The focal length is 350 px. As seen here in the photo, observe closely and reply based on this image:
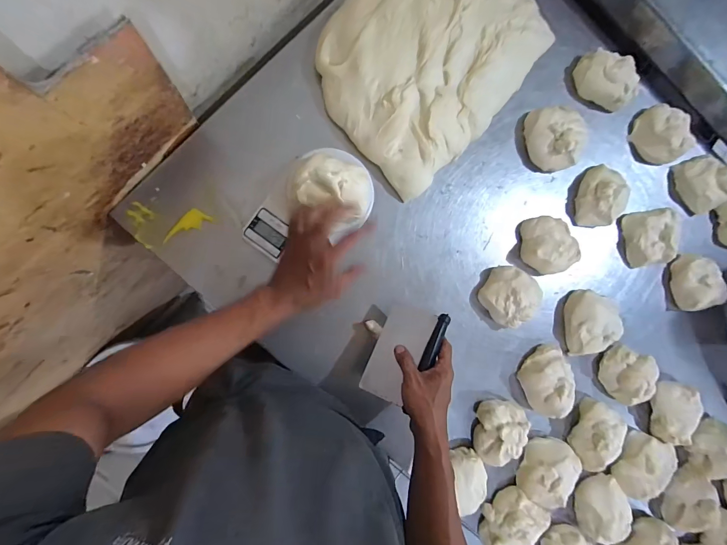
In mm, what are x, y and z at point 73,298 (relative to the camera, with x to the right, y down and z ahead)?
(-551, 49, 666)

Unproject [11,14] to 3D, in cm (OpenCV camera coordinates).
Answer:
(-30.9, -22.6, 30.7)

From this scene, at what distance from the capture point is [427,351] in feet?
1.761

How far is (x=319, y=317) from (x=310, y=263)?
16.4 cm

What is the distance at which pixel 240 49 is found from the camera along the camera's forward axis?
0.585 metres

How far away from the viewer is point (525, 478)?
0.623m

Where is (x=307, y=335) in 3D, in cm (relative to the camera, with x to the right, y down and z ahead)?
(-9.4, 10.5, 58.6)

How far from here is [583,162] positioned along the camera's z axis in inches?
26.99

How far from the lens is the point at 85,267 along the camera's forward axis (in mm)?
621

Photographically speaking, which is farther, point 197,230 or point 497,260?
point 497,260

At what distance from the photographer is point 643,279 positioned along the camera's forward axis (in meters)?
0.696

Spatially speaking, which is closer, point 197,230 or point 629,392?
point 197,230

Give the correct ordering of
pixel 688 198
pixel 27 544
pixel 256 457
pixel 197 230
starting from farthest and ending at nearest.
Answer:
pixel 688 198
pixel 197 230
pixel 256 457
pixel 27 544

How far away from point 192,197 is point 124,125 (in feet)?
0.480

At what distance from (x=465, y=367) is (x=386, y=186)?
0.356 metres

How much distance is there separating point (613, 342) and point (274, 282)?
616 millimetres

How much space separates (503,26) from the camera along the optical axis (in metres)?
0.597

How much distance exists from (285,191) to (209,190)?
13.2 centimetres

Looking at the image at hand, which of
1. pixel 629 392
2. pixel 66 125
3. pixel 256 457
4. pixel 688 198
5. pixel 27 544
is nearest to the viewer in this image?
pixel 27 544

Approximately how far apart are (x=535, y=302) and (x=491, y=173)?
249 mm

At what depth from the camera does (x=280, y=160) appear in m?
0.606

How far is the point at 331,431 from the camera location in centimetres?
42.7

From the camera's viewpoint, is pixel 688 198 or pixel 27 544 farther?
pixel 688 198
